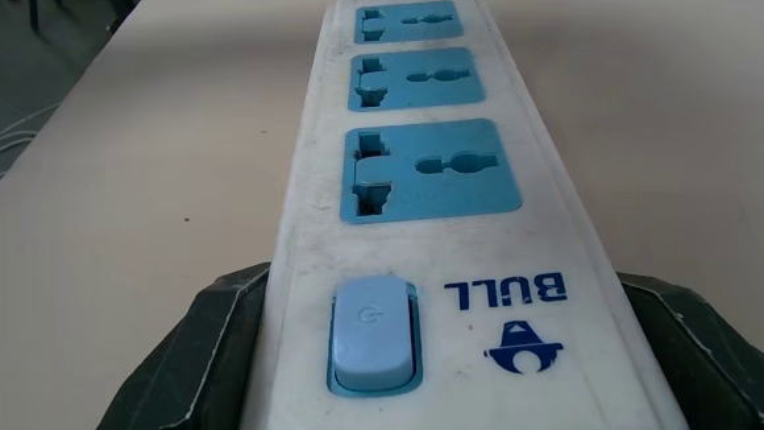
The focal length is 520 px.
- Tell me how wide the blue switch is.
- My estimate is 1.0 cm.
